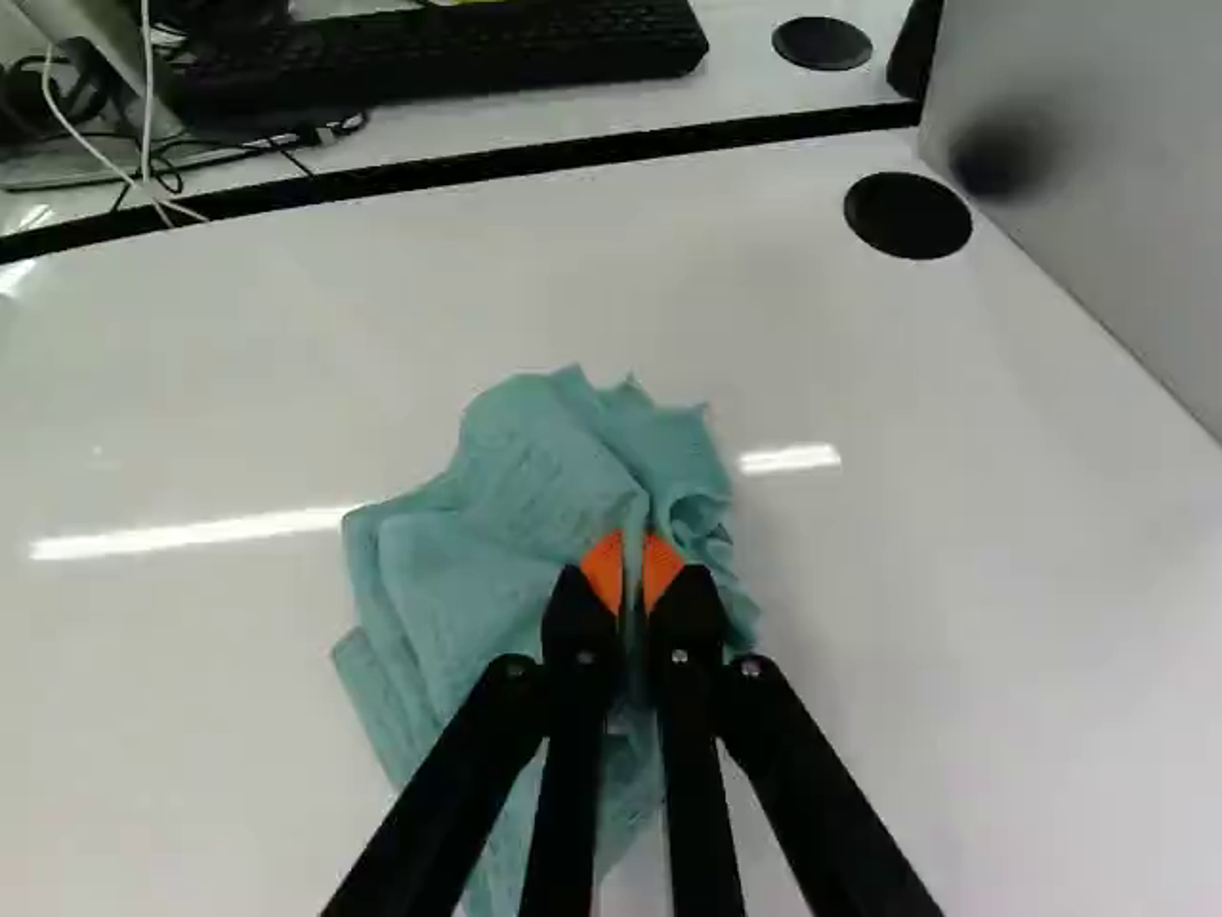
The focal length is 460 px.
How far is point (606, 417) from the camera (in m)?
0.201
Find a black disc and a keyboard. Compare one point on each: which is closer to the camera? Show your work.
Black disc: at (907, 216), depth ≈ 32.5 cm
Keyboard: at (440, 52), depth ≈ 36.2 cm
Depths: 32.5 < 36.2
Answer: black disc
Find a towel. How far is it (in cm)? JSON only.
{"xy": [505, 543], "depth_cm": 19.3}
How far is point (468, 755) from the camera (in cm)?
10.1
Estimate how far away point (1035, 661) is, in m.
0.209
